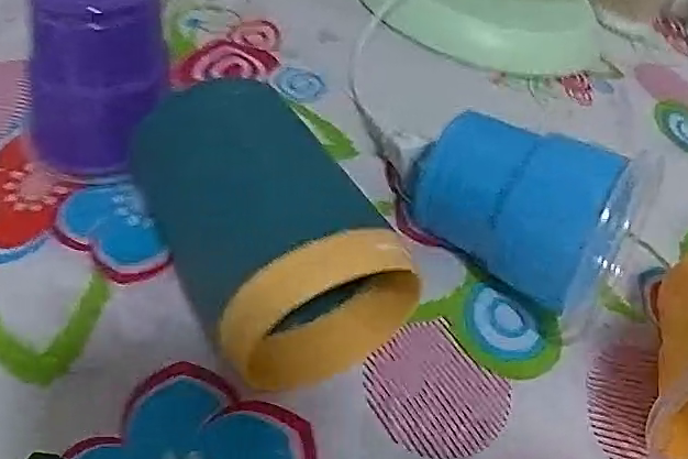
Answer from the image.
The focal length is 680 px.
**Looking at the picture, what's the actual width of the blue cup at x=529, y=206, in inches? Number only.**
2.2

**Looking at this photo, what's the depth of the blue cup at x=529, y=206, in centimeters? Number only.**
22.9

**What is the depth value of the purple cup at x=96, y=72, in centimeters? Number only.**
23.0

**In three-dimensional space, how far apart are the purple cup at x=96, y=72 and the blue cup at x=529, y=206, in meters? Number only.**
0.164

